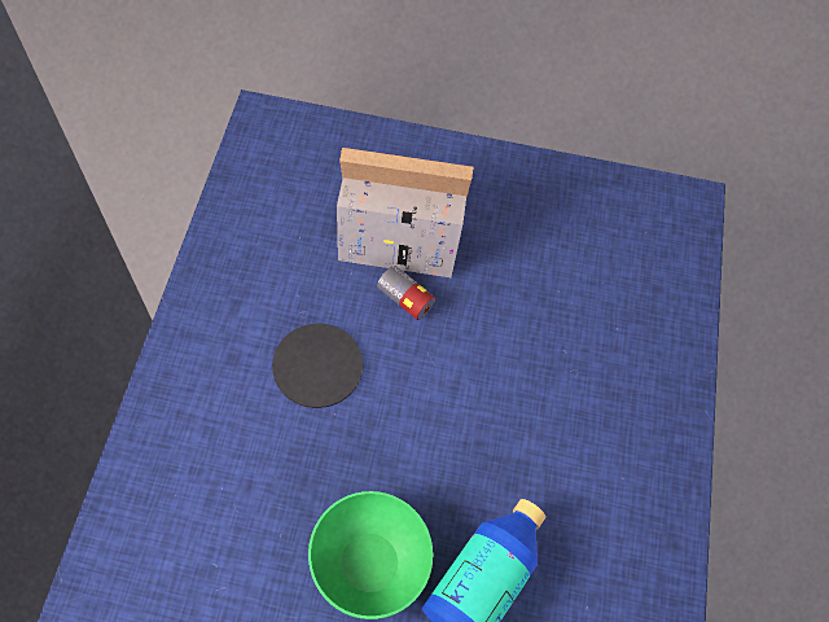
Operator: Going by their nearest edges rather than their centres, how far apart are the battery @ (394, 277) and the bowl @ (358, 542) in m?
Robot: 0.21 metres
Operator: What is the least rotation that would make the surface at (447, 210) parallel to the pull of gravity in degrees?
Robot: 90 degrees
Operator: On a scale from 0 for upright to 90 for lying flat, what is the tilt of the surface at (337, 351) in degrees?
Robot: 90 degrees
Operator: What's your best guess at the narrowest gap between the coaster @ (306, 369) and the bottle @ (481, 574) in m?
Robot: 0.20 metres
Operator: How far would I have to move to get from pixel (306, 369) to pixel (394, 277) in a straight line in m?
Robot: 0.14 metres
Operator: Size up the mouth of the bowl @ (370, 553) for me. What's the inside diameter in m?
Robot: 0.11 metres
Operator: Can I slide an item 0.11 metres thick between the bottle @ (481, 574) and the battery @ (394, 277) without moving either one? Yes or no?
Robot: Yes
